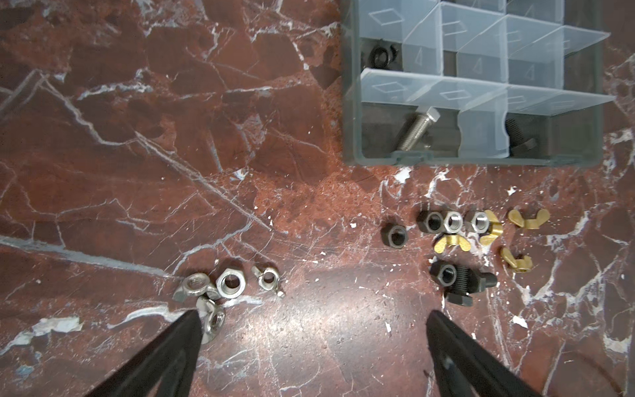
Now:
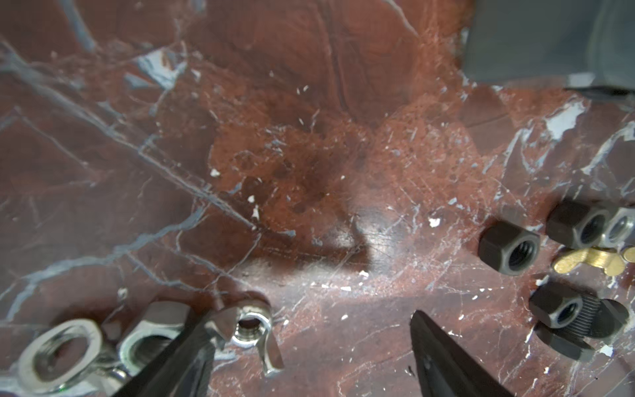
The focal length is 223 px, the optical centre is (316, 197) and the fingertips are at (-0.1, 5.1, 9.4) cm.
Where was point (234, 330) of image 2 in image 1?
[262, 282]
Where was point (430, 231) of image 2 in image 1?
[352, 230]
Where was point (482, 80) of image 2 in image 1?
[356, 164]
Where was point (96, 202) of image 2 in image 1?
[213, 221]
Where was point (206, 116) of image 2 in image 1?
[254, 187]
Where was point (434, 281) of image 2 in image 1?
[362, 258]
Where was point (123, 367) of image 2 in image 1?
[217, 296]
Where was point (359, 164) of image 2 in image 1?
[312, 200]
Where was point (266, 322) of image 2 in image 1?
[277, 278]
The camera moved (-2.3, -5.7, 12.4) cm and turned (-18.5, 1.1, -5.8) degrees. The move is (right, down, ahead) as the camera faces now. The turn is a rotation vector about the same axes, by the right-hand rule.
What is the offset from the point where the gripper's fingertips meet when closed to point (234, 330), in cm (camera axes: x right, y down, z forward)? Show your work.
In image 1: (262, 282)
Lens distortion: small
Without the rotation = (262, 282) rotated by (18.5, -1.1, 5.8) degrees = (257, 201)
Shift in y = 201 - 330 = -129 px
Pixels from centre = 201 - 197 = 4 px
Depth = (focal length * move down - pixels from centre * move ahead) / shift = (223 * (-5.7) - 4 * 12.4) / (-129) = (-1271.1 - 49.6) / (-129) = -1320.7 / (-129) = 10.2 cm
Right of the camera ~ -3.7 cm
Down from the camera ~ 5.7 cm
From the fingertips = (right, down, depth) - fingertips = (-3.7, 5.7, 10.2) - (-0.1, 5.1, 9.4) = (-3.6, 0.6, 0.8) cm
Between the fingers? maybe
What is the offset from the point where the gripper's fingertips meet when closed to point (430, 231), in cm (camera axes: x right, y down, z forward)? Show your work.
In image 1: (352, 230)
Lens distortion: small
Without the rotation = (352, 230) rotated by (18.5, -1.1, 5.8) degrees = (348, 161)
Shift in x = 348 - 430 = -82 px
Pixels from centre = 348 - 316 = 32 px
Depth = (focal length * move right - pixels from centre * move ahead) / shift = (223 * (-2.3) - 32 * 12.4) / (-82) = (-512.9 - 396.8) / (-82) = -909.7 / (-82) = 11.1 cm
Right of the camera = (x - centre x) * depth / focal length = (430 - 316) * 11.1 / 223 = 5.7 cm
Down from the camera = (y - centre y) * depth / focal length = (231 - 197) * 11.1 / 223 = 1.7 cm
From the fingertips = (right, down, depth) - fingertips = (5.7, 1.7, 11.1) - (-0.1, 5.1, 9.4) = (5.8, -3.4, 1.7) cm
Between the fingers? no
